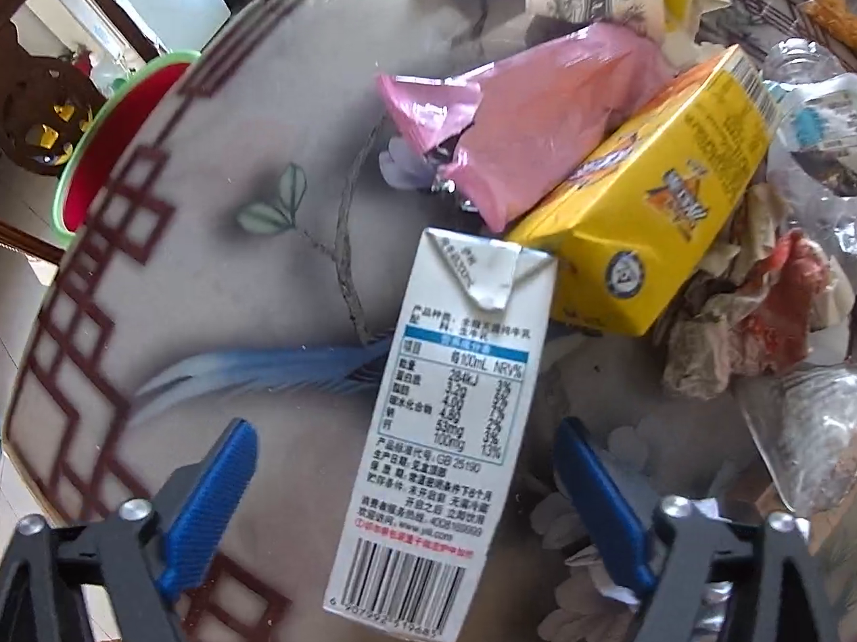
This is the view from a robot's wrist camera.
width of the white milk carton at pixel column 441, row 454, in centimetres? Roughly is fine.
4 cm

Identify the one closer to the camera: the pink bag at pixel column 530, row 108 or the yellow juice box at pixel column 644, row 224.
the yellow juice box

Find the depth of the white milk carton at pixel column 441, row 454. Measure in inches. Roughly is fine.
4 in

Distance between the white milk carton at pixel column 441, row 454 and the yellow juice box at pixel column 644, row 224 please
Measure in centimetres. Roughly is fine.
8 cm

